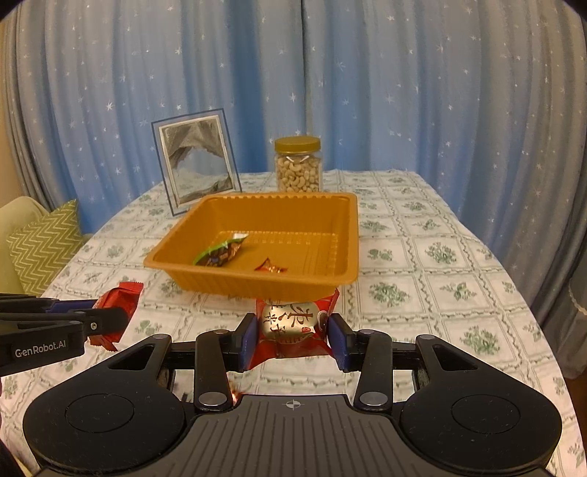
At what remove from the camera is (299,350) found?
0.438 feet

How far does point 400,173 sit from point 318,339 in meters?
0.718

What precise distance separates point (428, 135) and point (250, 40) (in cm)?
64.4

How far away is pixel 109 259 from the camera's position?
0.453m

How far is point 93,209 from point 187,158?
83.8 centimetres

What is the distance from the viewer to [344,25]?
0.579 m

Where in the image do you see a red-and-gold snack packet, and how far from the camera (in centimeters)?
(294,325), 13.1 centimeters

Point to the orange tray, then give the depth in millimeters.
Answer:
[206, 273], 304 millimeters

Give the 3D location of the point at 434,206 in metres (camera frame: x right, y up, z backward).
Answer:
(0.304, 0.102, -0.525)

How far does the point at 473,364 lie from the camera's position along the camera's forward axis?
6.3cm

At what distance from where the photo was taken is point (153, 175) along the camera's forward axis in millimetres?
906

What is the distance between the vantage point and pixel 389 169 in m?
0.777

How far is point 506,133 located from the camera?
597 millimetres

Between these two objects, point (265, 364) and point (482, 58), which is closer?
point (265, 364)

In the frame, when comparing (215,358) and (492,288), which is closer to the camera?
(215,358)

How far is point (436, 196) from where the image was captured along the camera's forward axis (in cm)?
57.4

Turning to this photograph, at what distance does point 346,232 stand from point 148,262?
266 mm

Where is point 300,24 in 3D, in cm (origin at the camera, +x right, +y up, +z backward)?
(2.3, 63.7, -56.2)

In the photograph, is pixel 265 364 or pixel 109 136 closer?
pixel 265 364
